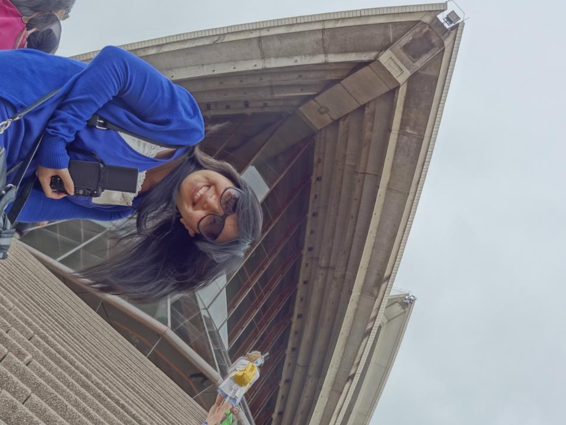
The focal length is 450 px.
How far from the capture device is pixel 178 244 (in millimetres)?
3104

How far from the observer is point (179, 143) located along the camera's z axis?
2678 millimetres

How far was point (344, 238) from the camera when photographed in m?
12.2

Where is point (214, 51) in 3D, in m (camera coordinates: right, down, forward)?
(-1.37, -3.23, 8.98)

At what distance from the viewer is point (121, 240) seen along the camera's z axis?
314 cm

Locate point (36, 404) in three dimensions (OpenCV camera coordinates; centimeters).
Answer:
(-128, 99, 231)

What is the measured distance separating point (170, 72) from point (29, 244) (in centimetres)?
524

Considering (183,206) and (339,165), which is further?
(339,165)

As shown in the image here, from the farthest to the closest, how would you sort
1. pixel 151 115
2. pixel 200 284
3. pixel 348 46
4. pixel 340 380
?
pixel 340 380 → pixel 348 46 → pixel 200 284 → pixel 151 115

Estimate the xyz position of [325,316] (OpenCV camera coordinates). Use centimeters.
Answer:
(125, 303, 1306)

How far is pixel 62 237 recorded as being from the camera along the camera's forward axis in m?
10.8

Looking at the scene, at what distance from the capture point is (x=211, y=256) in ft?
9.64

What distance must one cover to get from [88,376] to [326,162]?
876 centimetres

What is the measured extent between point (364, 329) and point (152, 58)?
870 centimetres

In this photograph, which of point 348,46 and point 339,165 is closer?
point 348,46

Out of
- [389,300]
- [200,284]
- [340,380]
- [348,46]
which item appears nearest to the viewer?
[200,284]

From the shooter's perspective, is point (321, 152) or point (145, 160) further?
point (321, 152)

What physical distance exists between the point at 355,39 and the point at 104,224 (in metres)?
7.30

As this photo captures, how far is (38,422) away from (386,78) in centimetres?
904

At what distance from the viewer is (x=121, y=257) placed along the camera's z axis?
3070 mm

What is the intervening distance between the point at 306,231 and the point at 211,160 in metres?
10.1

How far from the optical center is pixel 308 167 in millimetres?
12609

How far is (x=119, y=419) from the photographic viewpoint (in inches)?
149
